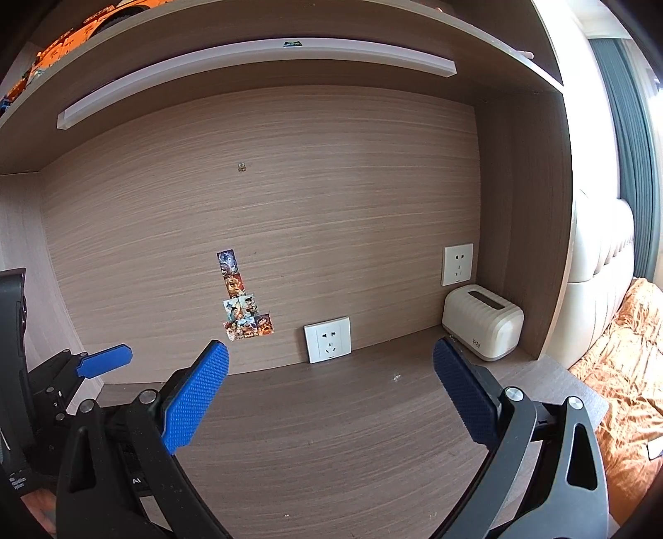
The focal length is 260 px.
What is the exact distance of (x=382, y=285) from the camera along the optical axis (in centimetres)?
46.8

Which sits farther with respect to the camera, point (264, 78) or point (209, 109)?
point (209, 109)

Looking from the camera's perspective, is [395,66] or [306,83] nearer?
[395,66]

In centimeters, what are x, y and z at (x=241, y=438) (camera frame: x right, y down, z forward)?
(-13.4, 24.9, 30.6)

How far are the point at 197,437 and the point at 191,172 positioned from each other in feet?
1.348

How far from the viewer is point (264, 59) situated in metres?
0.187

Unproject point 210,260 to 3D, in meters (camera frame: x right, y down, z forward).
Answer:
(-0.191, -0.019, 0.373)

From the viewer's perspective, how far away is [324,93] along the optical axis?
332 mm

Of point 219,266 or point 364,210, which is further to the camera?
point 364,210

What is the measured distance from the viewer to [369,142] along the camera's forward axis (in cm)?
37.8

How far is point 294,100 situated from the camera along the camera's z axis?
0.326 metres

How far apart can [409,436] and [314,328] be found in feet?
0.812

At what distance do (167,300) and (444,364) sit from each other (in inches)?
16.85

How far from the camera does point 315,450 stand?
287 mm

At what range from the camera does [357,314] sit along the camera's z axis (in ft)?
1.556

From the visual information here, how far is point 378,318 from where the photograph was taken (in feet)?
1.611

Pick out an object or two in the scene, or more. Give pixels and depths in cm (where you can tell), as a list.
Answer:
- orange bedspread (622,373)
- light bar (257,52)
- cream tissue box (483,328): 39.7 cm

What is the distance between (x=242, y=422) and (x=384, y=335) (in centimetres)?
32.4
